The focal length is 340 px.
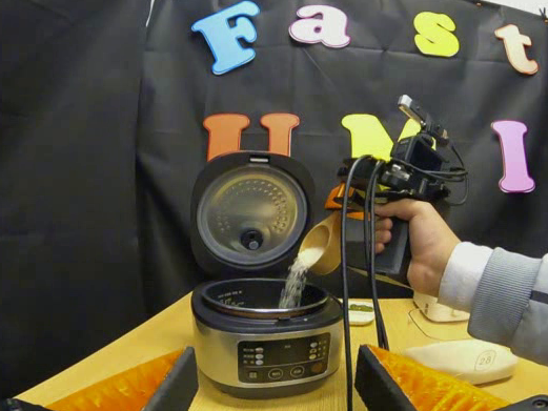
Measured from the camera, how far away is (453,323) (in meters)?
0.681

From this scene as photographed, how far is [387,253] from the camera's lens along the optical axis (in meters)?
0.342

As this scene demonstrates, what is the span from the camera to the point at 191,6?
1179 millimetres

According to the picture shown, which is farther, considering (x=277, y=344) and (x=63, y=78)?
(x=63, y=78)

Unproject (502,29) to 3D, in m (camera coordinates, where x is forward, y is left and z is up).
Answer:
(0.995, -0.967, 0.864)

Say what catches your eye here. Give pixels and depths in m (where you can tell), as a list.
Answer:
- wooden spoon (322, 244)
- rice cooker (267, 338): 0.394 m

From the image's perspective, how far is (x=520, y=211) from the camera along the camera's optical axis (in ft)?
3.236

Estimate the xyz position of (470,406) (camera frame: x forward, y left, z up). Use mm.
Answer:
(74, -61, -73)

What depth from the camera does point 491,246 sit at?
1.002 metres

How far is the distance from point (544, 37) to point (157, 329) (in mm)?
1910

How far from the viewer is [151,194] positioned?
1.128 meters

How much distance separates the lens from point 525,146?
0.984m

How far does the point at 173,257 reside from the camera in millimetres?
1136

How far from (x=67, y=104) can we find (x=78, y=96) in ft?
0.179

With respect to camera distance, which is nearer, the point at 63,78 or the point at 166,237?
the point at 63,78

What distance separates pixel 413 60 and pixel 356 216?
41.68 inches

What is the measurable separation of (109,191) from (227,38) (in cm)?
79.5

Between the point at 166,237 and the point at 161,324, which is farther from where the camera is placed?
the point at 166,237
